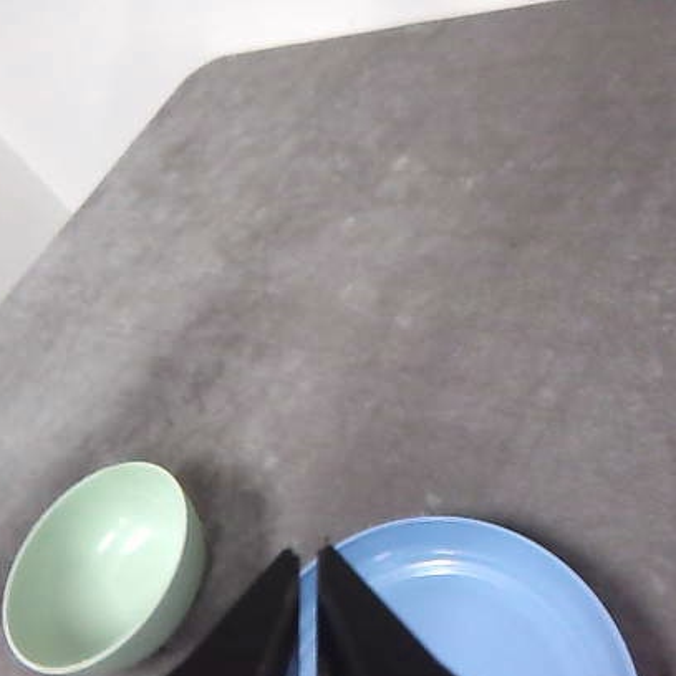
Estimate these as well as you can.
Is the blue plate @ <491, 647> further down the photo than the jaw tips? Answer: yes
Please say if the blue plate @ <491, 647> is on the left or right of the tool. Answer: right
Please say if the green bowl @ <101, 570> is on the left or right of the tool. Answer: left
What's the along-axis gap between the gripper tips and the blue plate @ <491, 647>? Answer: 19.1 centimetres
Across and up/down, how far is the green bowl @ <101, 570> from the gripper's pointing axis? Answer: 13.8 centimetres left / 22.4 centimetres down
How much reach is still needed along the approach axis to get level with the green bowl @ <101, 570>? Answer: 32.7 centimetres
